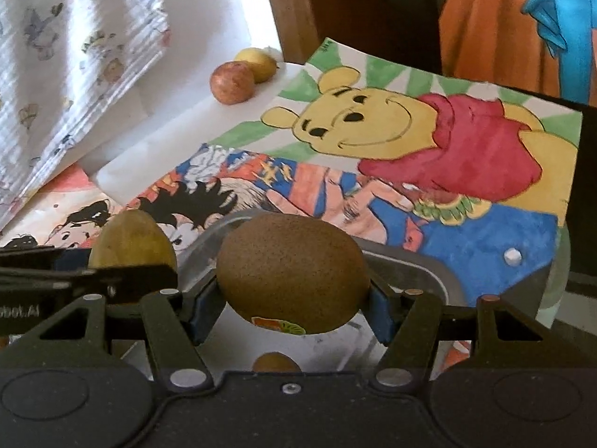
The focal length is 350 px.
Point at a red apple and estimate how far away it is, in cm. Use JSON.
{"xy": [231, 83], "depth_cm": 47.0}
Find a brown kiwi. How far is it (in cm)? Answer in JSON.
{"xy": [286, 270], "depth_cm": 11.2}
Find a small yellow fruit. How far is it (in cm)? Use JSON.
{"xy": [260, 62], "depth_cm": 50.9}
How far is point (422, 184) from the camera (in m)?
0.28
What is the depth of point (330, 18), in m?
0.49
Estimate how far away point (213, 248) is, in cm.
27.6
